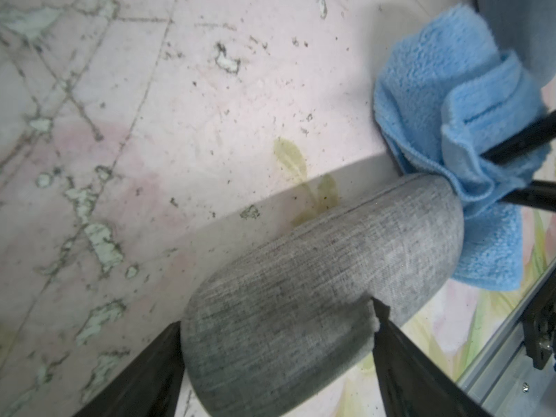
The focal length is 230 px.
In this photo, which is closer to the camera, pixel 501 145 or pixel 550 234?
pixel 501 145

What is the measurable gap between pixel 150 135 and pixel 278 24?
7.8 cm

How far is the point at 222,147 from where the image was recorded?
0.342 ft

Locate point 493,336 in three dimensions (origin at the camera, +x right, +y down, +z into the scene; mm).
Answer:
(215, 119, 232)

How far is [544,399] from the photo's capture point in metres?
0.287

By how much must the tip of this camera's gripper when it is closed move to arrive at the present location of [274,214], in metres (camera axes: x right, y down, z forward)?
(-0.003, -0.046, 0.021)

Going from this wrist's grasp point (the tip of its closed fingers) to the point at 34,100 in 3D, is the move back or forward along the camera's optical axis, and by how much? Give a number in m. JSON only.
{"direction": "back", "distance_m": 0.019}

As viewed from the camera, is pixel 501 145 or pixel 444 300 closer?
pixel 501 145

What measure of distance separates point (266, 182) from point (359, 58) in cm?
9.0

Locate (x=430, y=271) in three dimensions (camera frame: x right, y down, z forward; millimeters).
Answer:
(74, 28, 114)

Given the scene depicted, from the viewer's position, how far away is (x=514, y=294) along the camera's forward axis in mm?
247

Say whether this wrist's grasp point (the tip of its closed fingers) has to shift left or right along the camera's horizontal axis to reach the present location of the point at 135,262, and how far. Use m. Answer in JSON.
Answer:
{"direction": "left", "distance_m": 0.057}

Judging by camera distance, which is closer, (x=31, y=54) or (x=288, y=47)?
(x=31, y=54)

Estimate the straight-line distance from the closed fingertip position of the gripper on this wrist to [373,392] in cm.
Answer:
11.2

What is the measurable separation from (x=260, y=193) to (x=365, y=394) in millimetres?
145

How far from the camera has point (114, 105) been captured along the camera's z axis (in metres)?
0.086

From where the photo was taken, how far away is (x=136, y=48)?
3.45 inches

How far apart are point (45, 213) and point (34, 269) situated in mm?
18

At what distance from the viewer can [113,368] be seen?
0.092 meters

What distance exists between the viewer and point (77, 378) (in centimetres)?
8.8

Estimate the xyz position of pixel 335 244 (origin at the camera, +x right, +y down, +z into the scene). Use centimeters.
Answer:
(2.5, 1.4, 10.1)

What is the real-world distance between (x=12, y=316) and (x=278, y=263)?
0.091 metres

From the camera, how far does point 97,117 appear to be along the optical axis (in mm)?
84

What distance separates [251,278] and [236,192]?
0.037m

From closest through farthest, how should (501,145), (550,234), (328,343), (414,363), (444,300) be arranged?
(414,363), (328,343), (501,145), (444,300), (550,234)

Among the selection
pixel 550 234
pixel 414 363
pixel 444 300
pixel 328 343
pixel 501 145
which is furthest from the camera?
pixel 550 234

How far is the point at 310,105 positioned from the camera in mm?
122
